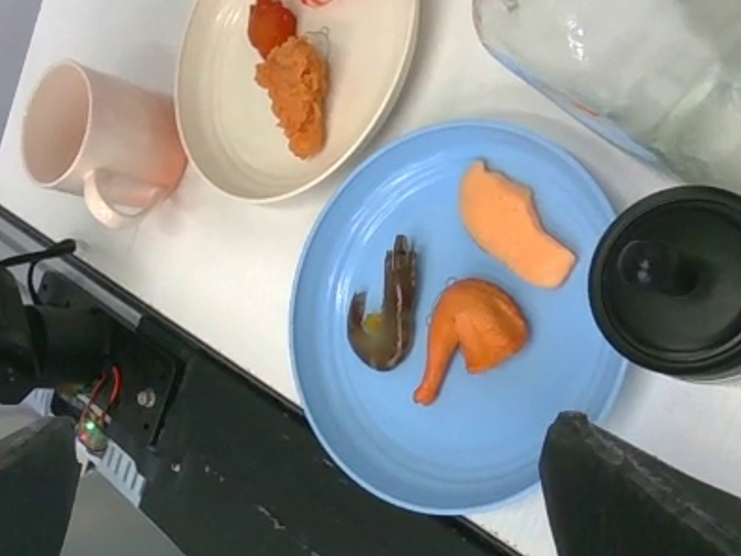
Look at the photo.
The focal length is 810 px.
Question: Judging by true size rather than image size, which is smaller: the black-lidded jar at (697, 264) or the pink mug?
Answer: the black-lidded jar

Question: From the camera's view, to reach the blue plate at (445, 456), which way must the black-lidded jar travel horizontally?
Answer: left

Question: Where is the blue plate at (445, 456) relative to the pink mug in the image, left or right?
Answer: right

